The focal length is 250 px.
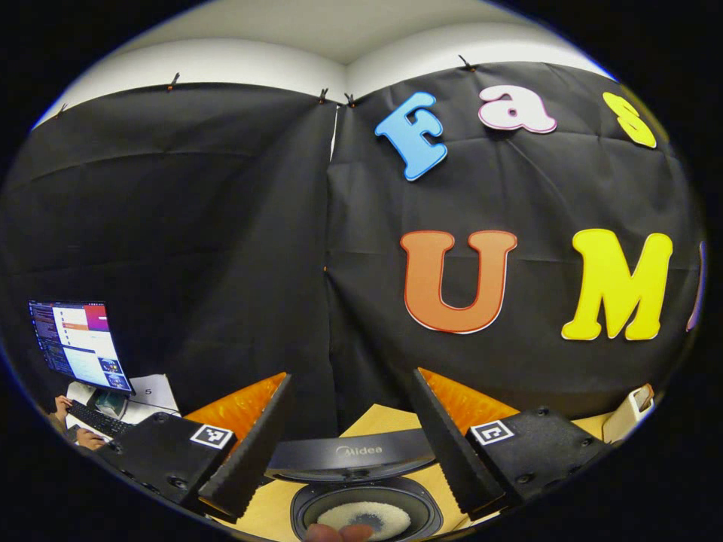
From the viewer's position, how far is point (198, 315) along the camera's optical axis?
0.615 m

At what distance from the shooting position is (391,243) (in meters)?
0.708

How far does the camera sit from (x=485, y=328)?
20.34 inches

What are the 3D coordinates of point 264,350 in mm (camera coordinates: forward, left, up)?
(708, 322, -301)

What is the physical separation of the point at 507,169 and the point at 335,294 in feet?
2.236

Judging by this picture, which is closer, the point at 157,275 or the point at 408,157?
the point at 157,275

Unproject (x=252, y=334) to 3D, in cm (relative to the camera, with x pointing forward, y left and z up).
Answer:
(69.4, 35.3, -23.5)

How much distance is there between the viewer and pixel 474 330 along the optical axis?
0.531 meters

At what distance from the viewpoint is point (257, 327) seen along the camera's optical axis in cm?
70.3

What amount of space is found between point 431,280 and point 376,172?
44.5 cm

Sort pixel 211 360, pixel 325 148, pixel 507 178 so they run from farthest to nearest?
pixel 325 148
pixel 211 360
pixel 507 178

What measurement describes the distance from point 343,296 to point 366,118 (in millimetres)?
776

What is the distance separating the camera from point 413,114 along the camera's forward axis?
0.623 meters

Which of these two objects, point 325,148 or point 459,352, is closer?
point 459,352

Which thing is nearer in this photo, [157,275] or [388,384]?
[157,275]

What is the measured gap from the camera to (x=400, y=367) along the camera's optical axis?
642 mm

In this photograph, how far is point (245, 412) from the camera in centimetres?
8.5

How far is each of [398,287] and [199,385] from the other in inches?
30.50

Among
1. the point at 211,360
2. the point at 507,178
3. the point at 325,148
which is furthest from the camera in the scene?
the point at 325,148

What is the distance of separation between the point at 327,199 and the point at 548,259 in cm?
74.2

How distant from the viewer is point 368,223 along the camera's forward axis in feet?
2.460

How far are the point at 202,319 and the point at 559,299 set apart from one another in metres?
0.984

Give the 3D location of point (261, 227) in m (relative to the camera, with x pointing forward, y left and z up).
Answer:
(0.701, 0.317, 0.157)
